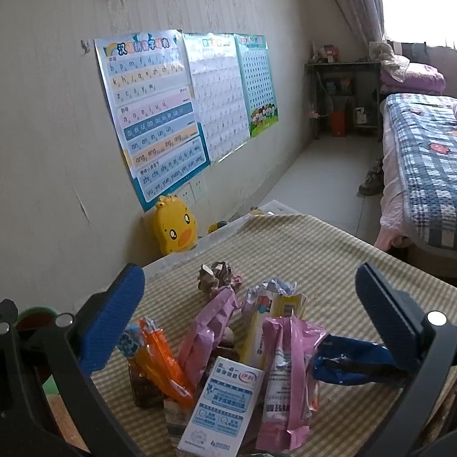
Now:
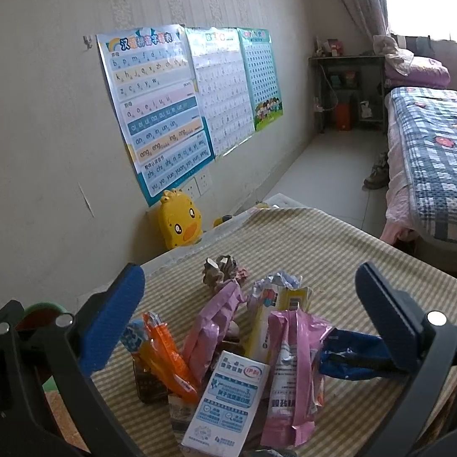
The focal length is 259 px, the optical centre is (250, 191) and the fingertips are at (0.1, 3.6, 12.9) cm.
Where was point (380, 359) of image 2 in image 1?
[373, 364]
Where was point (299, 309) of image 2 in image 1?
[293, 315]
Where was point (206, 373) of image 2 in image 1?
[202, 378]
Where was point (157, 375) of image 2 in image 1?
[153, 380]
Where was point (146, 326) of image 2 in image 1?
[142, 331]
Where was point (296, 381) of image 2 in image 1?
[291, 386]
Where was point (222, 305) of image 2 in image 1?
[217, 311]
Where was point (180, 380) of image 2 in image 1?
[176, 385]
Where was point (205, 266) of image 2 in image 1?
[200, 272]
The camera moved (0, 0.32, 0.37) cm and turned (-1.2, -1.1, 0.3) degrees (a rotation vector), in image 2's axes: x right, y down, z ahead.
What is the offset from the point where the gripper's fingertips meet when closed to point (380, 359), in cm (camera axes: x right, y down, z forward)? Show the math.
Match in image 1: (373, 364)
Lens distortion: too large to triangulate
Depth by eye ≈ 20.5 cm
Right of the camera ≈ 13.8 cm
Down from the camera ≈ 17.8 cm
Offset = (right, down, depth) − fingertips = (13.8, 17.8, 20.5) − (0.1, 3.6, 12.9) = (13.7, 14.2, 7.6) cm
If I closed now, would that point be between the fingertips? no
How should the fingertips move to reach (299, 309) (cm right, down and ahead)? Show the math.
Match in image 1: (293, 315)
Lens distortion: too large to triangulate
Depth by eye ≈ 25.2 cm
Right of the camera ≈ 5.3 cm
Down from the camera ≈ 12.6 cm
Offset = (right, down, depth) − fingertips = (5.3, 12.6, 25.2) − (0.1, 3.6, 12.9) = (5.2, 9.0, 12.3) cm
If I closed now, would that point be between the fingertips? no
